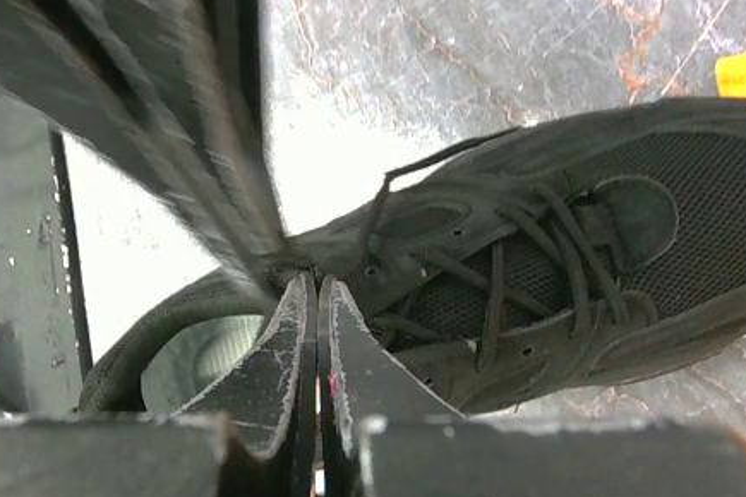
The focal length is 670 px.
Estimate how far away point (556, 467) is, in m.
0.033
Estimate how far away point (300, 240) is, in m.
0.243
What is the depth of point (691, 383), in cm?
25.6
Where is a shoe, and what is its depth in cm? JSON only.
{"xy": [604, 247], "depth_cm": 20.7}
